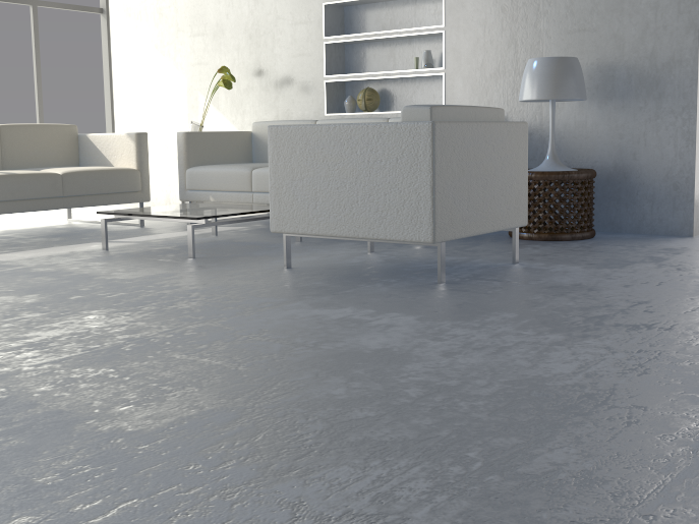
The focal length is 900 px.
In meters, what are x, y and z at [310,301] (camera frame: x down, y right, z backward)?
(0.13, -0.13, -3.01)

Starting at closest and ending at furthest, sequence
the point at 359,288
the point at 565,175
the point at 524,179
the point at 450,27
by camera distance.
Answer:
the point at 359,288 < the point at 524,179 < the point at 565,175 < the point at 450,27

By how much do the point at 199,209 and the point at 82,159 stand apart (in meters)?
1.79

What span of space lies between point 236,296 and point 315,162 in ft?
2.27

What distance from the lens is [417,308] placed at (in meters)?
2.85

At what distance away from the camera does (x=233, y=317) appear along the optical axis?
276 cm

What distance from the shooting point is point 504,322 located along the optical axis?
2628 mm

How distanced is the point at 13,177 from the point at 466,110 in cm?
275

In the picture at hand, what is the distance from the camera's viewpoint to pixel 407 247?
173 inches

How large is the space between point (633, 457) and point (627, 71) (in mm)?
3643

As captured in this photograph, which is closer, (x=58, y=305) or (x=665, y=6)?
(x=58, y=305)

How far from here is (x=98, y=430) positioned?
172cm

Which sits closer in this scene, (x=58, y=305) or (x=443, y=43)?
(x=58, y=305)

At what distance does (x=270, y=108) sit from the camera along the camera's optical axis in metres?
6.32

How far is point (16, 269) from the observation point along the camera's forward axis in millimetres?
3905

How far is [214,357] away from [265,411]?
0.49 metres

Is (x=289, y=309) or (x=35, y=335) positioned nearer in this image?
(x=35, y=335)

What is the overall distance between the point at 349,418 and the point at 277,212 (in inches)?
79.0

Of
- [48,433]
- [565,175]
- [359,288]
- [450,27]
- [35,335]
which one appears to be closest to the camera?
[48,433]

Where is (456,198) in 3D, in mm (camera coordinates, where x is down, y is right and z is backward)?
(-234, 396, -3331)

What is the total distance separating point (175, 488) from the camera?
1.42m

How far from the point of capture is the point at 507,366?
2124 millimetres

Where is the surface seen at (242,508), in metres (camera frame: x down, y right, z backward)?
(0.36, -0.16, -1.34)
